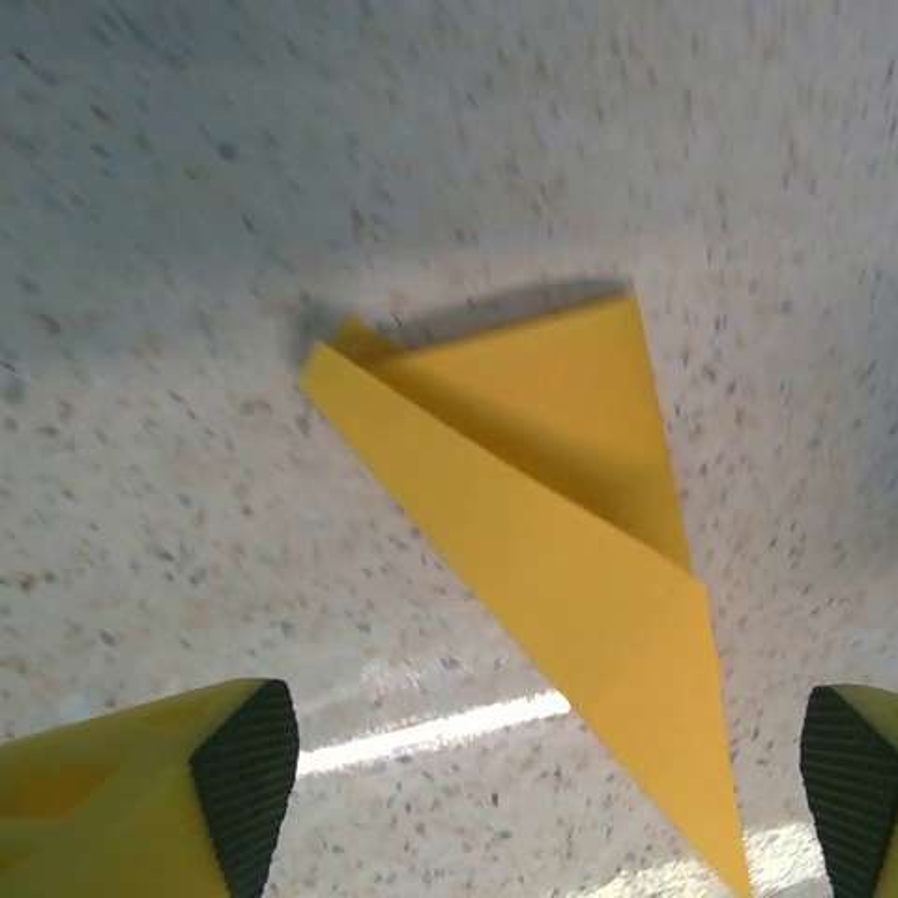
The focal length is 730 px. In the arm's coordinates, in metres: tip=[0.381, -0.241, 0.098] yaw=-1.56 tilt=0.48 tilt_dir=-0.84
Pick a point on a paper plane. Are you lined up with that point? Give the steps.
Paper plane: at (558, 526)
Spot straight below the gripper: (422, 542)
Offset right in the image ≈ 0.029 m
Offset up in the image ≈ 0.005 m
Image right, in the arm's axes = (cos(yaw), sin(yaw)) = (cos(-1.56), sin(-1.56)) = (0.011, -1.000)
Image up, in the arm's axes = (-sin(yaw), cos(yaw)) = (1.000, 0.011)
Move = offset right × image right + offset up × image up = 0.029 × (0.011, -1.000) + 0.005 × (1.000, 0.011) = (0.005, -0.029) m
Target = tip + move = (0.381, -0.241) + (0.005, -0.029) = (0.386, -0.270) m
Distance to move = √(0.005² + (-0.029)²) = 0.029 m
Lined up (within 0.02 m)? 0.029 ≥ 0.02, so no
